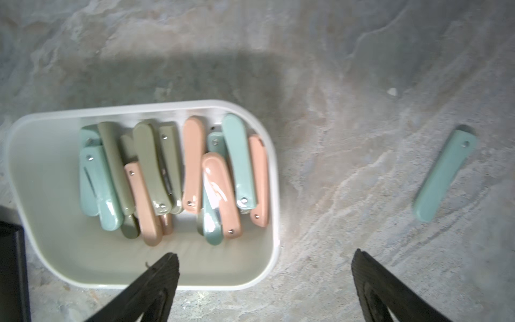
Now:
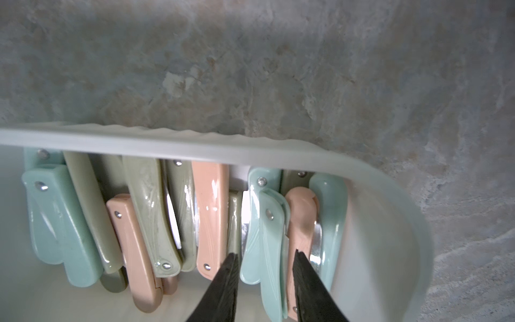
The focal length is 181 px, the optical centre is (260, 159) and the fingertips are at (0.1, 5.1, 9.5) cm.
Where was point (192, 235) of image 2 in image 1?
[178, 186]
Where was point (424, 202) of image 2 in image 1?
[320, 144]
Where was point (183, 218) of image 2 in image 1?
[171, 176]
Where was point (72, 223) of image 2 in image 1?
[104, 181]
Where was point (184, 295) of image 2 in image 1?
[177, 237]
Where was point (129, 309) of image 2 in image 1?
[140, 247]
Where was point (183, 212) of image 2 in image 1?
[171, 172]
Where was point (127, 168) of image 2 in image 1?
[136, 140]
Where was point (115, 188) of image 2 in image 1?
[129, 158]
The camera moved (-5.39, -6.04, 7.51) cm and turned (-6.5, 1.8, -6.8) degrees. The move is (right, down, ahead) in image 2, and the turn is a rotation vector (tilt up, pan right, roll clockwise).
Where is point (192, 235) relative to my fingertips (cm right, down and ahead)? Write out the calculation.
In image 1: (178, 186)
Lens distortion: small
Without the rotation = (178, 186) rotated by (6.5, -1.8, 6.8) degrees = (170, 155)
Disparity in y = 155 - 235 = -80 px
Pixels from centre = 155 - 159 = -4 px
Depth = (focal length × move down - pixels from centre × move ahead) / disparity = (181 × (-6.04) - (-4) × 7.51) / (-80) = (-1093.24 - (-30.04)) / (-80) = -1063.2 / (-80) = 13.3 cm
Right of the camera ≈ -5.0 cm
Down from the camera ≈ 5.2 cm
Offset = (right, down, depth) - fingertips = (-5.0, 5.2, 13.3) - (0.1, 5.1, 9.5) = (-5.1, 0.1, 3.8) cm
Between the fingers? no
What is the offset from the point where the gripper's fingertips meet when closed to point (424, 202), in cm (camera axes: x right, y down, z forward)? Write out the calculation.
In image 1: (320, 144)
Lens distortion: small
Without the rotation = (320, 144) rotated by (6.5, -1.8, 6.8) degrees = (317, 130)
Disparity in x = 317 - 424 = -107 px
Pixels from centre = 317 - 260 = 57 px
Depth = (focal length × move right - pixels from centre × move ahead) / disparity = (181 × (-5.39) - 57 × 7.51) / (-107) = (-975.59 - 428.07) / (-107) = -1403.66 / (-107) = 13.1 cm
Right of the camera = (x - centre x) × depth / focal length = (424 - 260) × 13.1 / 181 = 11.9 cm
Down from the camera = (y - centre y) × depth / focal length = (202 - 159) × 13.1 / 181 = 3.1 cm
Offset = (right, down, depth) - fingertips = (11.9, 3.1, 13.1) - (0.1, 5.1, 9.5) = (11.8, -2.0, 3.6) cm
Between the fingers? no
